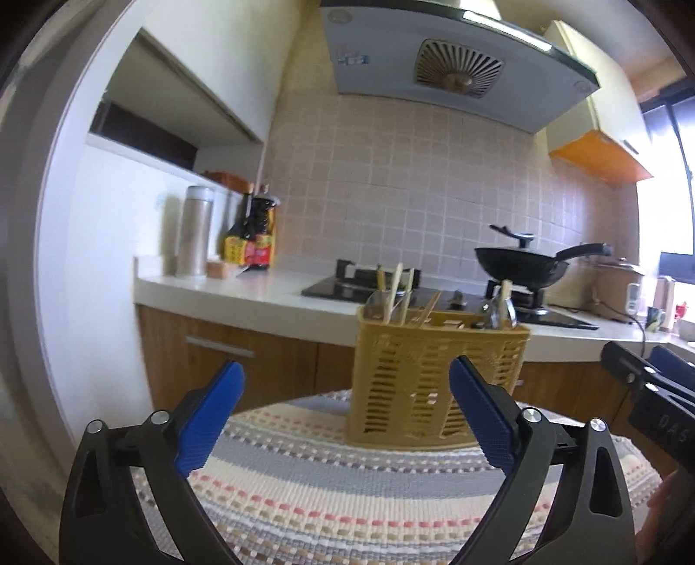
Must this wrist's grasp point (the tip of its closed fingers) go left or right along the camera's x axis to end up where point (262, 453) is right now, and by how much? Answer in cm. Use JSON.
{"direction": "left", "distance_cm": 8.7}

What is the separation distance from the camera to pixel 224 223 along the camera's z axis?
0.770 m

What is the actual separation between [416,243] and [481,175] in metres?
0.406

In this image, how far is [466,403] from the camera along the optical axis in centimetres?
9.2

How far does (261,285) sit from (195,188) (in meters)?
0.262

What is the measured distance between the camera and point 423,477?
8.18 inches

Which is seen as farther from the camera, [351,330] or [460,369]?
[351,330]

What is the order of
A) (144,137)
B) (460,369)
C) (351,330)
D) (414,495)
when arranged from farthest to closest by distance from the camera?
(144,137), (351,330), (414,495), (460,369)

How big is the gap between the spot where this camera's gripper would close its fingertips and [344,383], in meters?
0.308

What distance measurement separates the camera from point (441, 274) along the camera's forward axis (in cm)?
96.6

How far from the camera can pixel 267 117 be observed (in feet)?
2.924

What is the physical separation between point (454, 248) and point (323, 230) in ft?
1.636

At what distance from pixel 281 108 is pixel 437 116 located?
2.152ft

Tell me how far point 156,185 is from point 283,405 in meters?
0.517

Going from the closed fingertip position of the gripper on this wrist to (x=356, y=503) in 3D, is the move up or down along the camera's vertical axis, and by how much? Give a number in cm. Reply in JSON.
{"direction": "down", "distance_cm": 15.1}

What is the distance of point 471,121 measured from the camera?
0.874 m

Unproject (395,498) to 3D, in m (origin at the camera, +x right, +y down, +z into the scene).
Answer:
(0.043, 0.189, 0.183)

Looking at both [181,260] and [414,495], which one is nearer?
[414,495]

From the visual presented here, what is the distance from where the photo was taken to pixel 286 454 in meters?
0.231

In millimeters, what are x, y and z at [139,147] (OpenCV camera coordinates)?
(-723, -490, 619)

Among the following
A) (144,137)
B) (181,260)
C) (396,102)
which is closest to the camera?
(181,260)

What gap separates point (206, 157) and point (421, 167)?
907 mm

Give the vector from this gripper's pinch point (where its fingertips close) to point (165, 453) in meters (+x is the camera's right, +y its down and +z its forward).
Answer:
(-0.049, 0.010, -0.081)

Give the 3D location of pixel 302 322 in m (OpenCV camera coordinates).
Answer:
(-0.067, 0.051, 0.397)

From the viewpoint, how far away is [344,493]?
0.619ft

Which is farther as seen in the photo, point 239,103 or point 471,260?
point 471,260

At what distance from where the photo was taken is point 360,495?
7.34 inches
